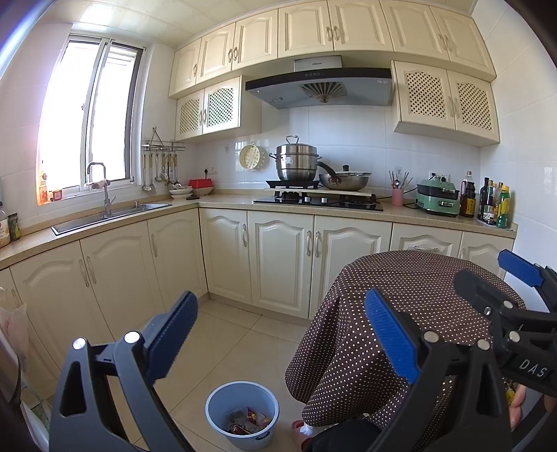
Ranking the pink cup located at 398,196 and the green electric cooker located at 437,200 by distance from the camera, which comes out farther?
The pink cup.

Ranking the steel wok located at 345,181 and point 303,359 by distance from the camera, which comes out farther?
The steel wok located at 345,181.

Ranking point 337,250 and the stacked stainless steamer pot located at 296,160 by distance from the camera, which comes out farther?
The stacked stainless steamer pot located at 296,160.

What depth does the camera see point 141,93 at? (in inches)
50.8 inches.

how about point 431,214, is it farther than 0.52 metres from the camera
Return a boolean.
True

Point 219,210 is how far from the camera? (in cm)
136.1 centimetres.

